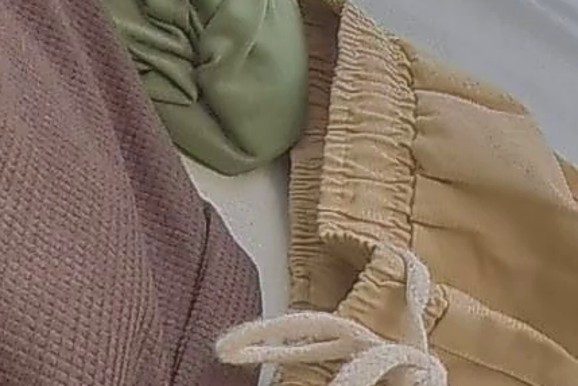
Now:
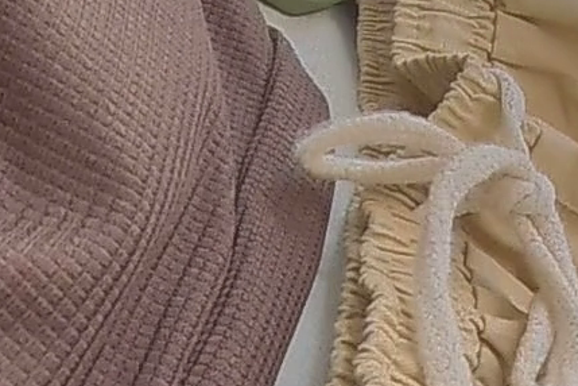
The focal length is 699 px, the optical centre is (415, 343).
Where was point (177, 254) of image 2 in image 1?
out of view
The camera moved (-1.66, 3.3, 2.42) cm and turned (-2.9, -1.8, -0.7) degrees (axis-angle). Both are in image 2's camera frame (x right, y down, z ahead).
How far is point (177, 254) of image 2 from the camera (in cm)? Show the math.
Match in image 1: out of view, so can't triangulate
Estimated depth ≈ 11.8 cm
